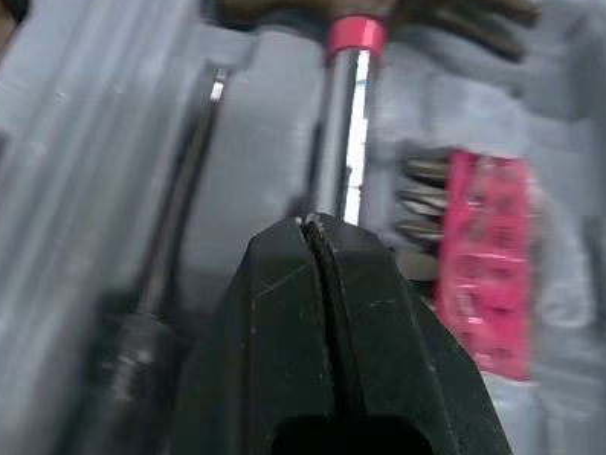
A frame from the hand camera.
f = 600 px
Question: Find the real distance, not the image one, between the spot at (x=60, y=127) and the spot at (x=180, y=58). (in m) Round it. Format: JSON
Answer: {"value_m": 0.03}

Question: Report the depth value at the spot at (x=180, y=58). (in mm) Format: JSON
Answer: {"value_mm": 129}

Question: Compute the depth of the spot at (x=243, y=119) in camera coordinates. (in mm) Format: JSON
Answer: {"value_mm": 125}

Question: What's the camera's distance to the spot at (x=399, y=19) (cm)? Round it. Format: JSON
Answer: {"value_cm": 14}

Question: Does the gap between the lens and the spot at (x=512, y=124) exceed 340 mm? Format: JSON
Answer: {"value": false}

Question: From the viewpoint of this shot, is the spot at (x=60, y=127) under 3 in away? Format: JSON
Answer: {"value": false}

